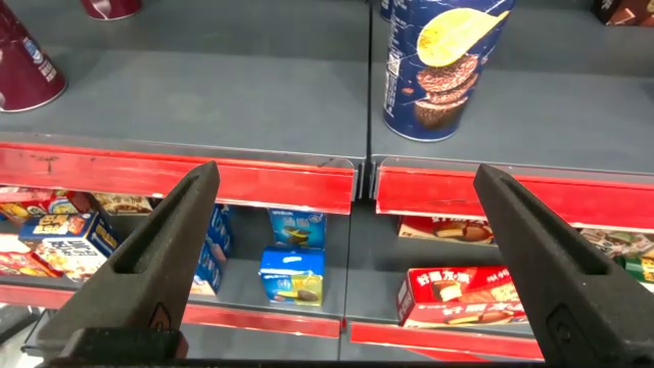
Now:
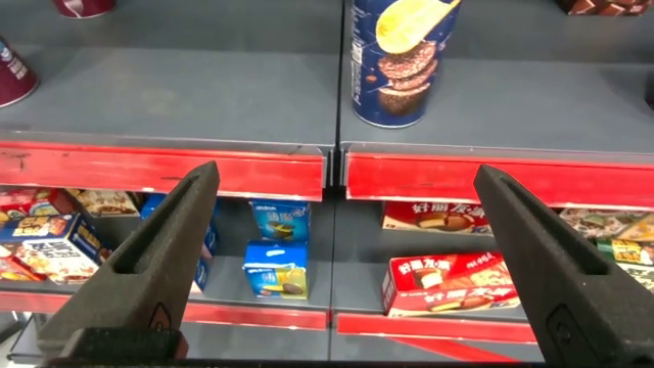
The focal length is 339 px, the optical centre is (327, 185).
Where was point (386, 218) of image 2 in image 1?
[403, 226]
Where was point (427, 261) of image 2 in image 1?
[446, 273]
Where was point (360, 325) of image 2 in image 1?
[374, 335]
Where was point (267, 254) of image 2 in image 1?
[284, 260]
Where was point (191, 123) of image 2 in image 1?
[218, 130]
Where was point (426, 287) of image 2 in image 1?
[445, 300]
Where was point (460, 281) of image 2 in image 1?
[480, 295]
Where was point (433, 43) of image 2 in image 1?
[476, 57]
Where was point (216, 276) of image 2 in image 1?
[230, 280]
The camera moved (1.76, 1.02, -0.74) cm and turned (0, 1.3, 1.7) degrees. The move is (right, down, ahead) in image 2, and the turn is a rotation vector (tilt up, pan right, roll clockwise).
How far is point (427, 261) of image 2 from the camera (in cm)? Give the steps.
In image 1: (446, 273)
Lens distortion: small
With the camera's turn undone = (446, 273) rotated by (0, -1.3, -1.7) degrees = (440, 269)
Disparity in x = 440 − 427 = 13 px
Pixels from centre = 440 − 327 = 113 px
Depth = (focal length × move right − pixels from centre × move ahead) / disparity = (339 × 1.76 − 113 × (-0.74)) / 13 = (596.64 − (-83.62)) / 13 = 680.26 / 13 = 52.3 cm
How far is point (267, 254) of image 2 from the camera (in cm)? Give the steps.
In image 1: (284, 260)
Lens distortion: small
With the camera's turn undone = (284, 260) rotated by (0, -1.3, -1.7) degrees = (278, 262)
Disparity in x = 278 − 267 = 11 px
Pixels from centre = 278 − 327 = -49 px
Depth = (focal length × move right − pixels from centre × move ahead) / disparity = (339 × 1.76 − (-49) × (-0.74)) / 11 = (596.64 − 36.26) / 11 = 560.38 / 11 = 50.9 cm
